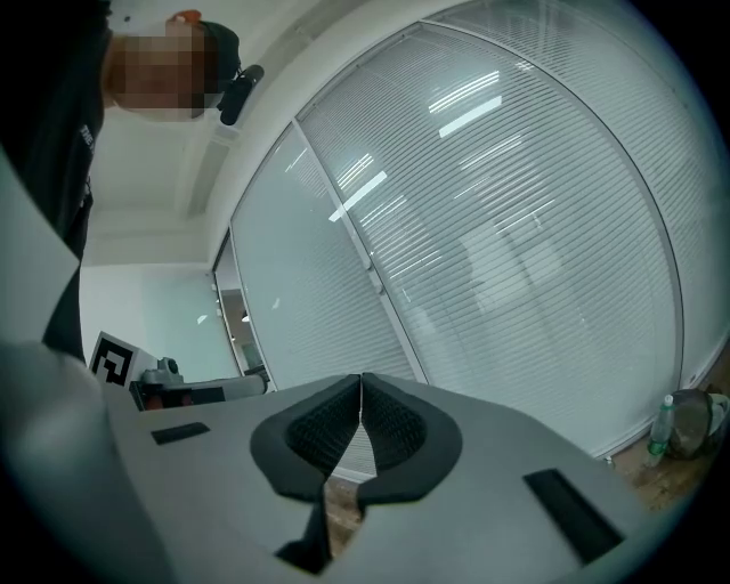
nearer of pixel (x=319, y=341) and pixel (x=246, y=379): pixel (x=246, y=379)
pixel (x=232, y=288) distance from viewpoint: 1.583 m
pixel (x=418, y=376) depth (from camera): 0.564 m
pixel (x=306, y=309) z-depth: 0.845 m
lens-to-pixel (x=443, y=160) distance: 0.474 m
camera range to pixel (x=386, y=288): 0.621 m
real distance pixel (x=418, y=376) to pixel (x=246, y=379): 0.569 m
